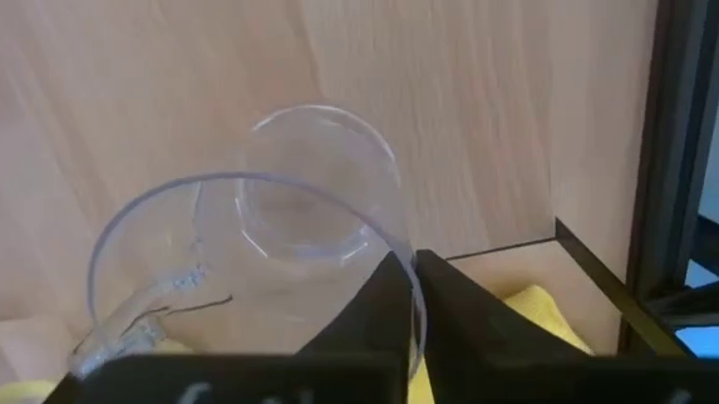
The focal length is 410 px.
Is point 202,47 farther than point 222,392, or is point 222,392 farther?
point 202,47

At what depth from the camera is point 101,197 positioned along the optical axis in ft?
0.711

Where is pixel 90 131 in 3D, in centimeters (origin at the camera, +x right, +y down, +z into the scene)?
(-13.5, -3.6, 20.4)

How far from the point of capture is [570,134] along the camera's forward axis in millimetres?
217

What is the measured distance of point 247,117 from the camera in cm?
20.2

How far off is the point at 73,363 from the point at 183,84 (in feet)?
0.633

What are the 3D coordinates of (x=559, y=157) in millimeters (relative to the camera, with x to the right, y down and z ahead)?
(110, -24, 221)

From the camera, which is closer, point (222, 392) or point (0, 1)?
point (222, 392)

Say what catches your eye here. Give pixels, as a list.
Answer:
- tiny clear glass (259, 254)

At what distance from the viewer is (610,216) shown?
0.236 metres

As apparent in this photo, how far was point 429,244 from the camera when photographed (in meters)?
0.234

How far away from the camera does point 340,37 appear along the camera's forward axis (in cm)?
19.3

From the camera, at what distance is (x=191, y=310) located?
22.2cm

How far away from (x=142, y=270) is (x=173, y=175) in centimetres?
5.7

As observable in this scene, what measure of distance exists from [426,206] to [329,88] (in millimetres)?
82

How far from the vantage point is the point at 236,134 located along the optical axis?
205 millimetres

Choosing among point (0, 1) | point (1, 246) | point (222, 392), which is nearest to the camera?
point (222, 392)

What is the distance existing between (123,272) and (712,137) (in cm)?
32.9
